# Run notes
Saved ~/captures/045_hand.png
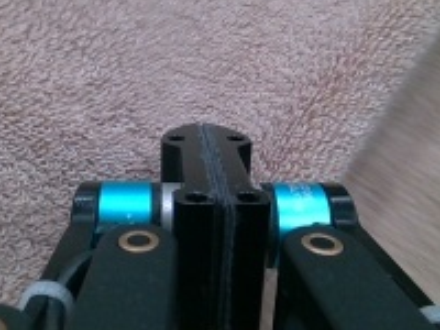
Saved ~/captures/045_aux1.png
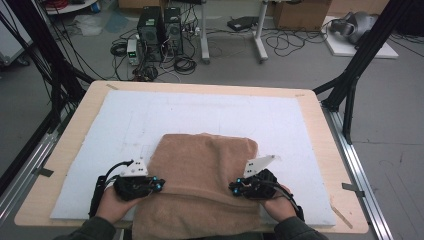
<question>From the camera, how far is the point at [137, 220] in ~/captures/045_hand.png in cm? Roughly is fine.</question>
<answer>8 cm.</answer>
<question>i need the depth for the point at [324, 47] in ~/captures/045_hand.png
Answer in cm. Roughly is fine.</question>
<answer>16 cm.</answer>
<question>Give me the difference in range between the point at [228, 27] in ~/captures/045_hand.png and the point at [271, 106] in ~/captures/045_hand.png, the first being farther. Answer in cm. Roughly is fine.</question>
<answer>2 cm.</answer>
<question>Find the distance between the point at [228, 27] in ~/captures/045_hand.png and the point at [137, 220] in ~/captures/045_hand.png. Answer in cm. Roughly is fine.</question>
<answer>10 cm.</answer>
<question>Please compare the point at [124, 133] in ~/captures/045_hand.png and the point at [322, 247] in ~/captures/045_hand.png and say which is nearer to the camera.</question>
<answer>The point at [322, 247] in ~/captures/045_hand.png.</answer>
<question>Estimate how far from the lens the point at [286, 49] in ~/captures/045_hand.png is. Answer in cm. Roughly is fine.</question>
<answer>16 cm.</answer>
